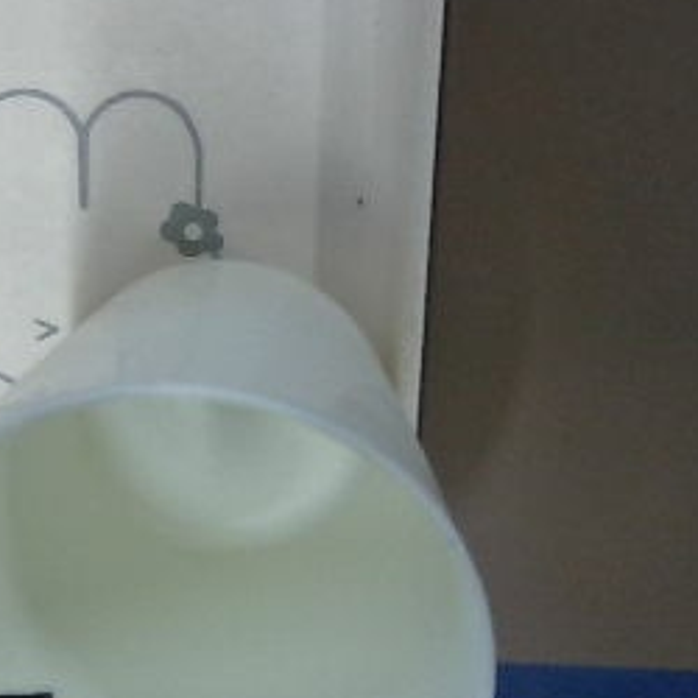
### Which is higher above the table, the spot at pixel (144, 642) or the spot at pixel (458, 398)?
the spot at pixel (144, 642)

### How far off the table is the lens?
218 millimetres

